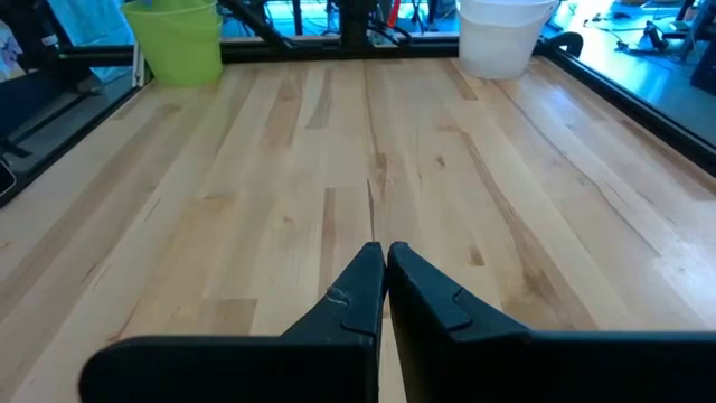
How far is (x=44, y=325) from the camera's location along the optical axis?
0.257 meters

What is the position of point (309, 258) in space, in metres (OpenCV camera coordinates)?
(-0.038, 0.046, 0.305)

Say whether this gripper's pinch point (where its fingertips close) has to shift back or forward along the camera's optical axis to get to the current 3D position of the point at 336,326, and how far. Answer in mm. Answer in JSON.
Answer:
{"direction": "back", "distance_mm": 49}

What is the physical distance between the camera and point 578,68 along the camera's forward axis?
2.022 ft

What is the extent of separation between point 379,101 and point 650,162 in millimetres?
349

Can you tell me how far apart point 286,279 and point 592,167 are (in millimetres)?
353

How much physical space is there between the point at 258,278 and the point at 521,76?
0.576m

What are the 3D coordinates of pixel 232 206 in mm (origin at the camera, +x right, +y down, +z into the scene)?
(-121, 4, 360)

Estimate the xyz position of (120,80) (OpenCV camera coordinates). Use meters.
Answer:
(-0.411, -0.215, 0.632)

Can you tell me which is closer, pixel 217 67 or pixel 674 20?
pixel 217 67

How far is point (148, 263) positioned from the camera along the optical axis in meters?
0.302

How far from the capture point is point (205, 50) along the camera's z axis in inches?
23.48

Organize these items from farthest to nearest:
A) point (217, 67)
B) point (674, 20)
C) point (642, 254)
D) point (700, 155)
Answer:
point (674, 20), point (217, 67), point (700, 155), point (642, 254)

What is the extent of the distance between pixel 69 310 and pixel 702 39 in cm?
399.5

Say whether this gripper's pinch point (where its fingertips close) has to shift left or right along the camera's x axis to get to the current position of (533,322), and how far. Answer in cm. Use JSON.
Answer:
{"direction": "right", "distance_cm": 11.5}

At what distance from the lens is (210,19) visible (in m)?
0.581

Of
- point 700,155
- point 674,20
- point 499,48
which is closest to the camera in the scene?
point 700,155

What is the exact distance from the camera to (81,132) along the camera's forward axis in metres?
0.485

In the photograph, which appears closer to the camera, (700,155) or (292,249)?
(292,249)

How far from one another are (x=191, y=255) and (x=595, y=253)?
0.341m

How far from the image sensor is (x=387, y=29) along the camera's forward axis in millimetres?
703

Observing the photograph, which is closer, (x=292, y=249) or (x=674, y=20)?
(x=292, y=249)

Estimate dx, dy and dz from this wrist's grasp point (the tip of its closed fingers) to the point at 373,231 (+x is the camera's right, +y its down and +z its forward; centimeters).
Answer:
(0.6, 0.7, 22.0)

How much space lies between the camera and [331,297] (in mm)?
71

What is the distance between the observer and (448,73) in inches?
25.51

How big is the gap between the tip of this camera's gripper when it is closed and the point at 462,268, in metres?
0.202

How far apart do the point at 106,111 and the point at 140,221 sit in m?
0.297
